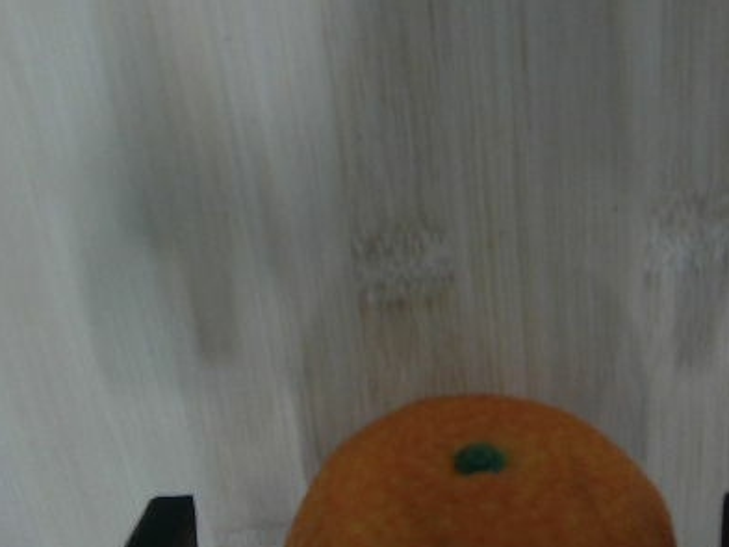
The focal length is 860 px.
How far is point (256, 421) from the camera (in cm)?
17.8
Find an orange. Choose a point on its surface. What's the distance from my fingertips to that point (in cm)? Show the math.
Where the fingertips would meet: pixel (451, 515), depth ~ 16.0 cm
Orange: pixel (473, 520), depth ~ 13.5 cm
Forward = object depth - fingertip depth = 13.5 - 16.0 = -2.5 cm
Right of the fingertips ~ 0.1 cm
Down from the fingertips ~ -0.8 cm
Distance = sqrt(forward**2 + right**2 + down**2) = sqrt((-2.5)**2 + 0.1**2 + (-0.8)**2) = 2.6 cm
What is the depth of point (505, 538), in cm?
13.2
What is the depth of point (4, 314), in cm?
16.5
